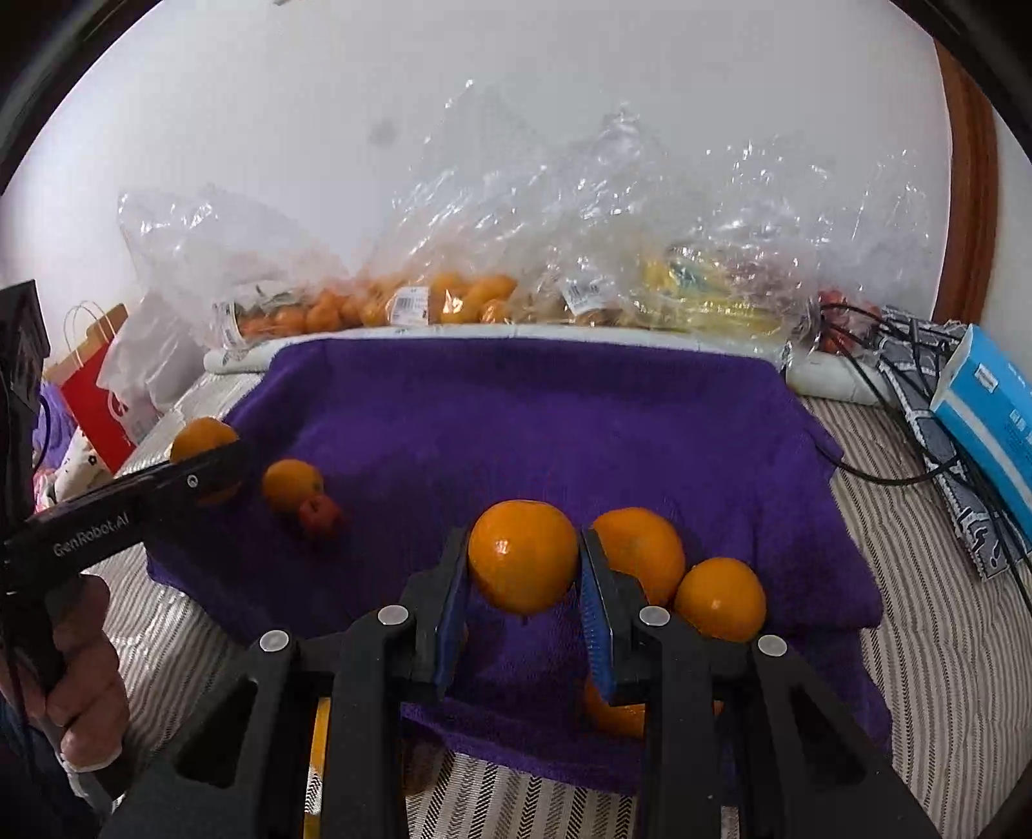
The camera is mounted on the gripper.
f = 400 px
Query: If the image were rotated 180 degrees, which side of the small red fruit seen at (320, 517) would the big orange seen at (521, 543) be on, left or right?
Result: Left
Query: Towing the small red fruit seen at (320, 517) and the big orange seen at (521, 543) away from the lens together, is the big orange seen at (521, 543) the trailing one?
Result: Yes
Query: Would the small red fruit seen at (320, 517) lead if the big orange seen at (521, 543) and the small red fruit seen at (320, 517) got reeled in toward the camera together?
Result: No
Query: If you flipped this picture across its horizontal axis, on which side of the small red fruit seen at (320, 517) would the big orange seen at (521, 543) be: right or left?
Result: Right
